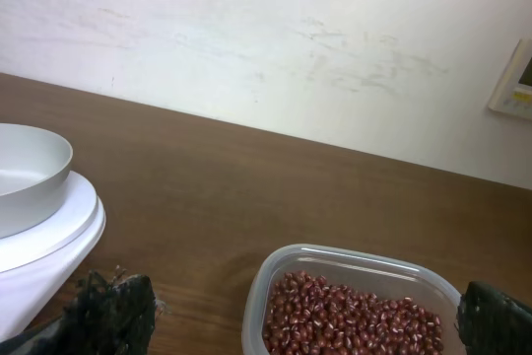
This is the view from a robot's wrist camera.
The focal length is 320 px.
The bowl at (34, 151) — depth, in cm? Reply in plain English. Approximately 29.1 centimeters.
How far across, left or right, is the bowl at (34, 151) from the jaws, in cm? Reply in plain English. Approximately 25.5 centimeters to the left.
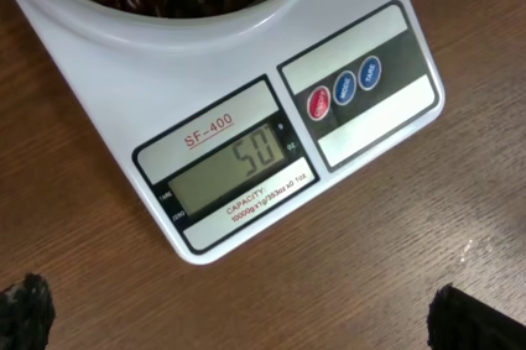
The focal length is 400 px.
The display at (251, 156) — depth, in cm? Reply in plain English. Approximately 18.0 centimeters.
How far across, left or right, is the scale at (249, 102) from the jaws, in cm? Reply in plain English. Approximately 0.1 centimeters to the right.
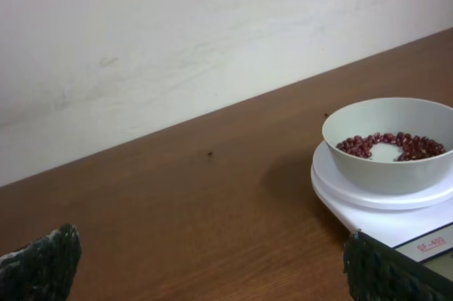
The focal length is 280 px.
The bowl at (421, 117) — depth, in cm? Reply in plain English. Approximately 29.2 centimeters.
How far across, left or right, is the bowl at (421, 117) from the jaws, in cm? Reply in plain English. Approximately 21.2 centimeters to the right.
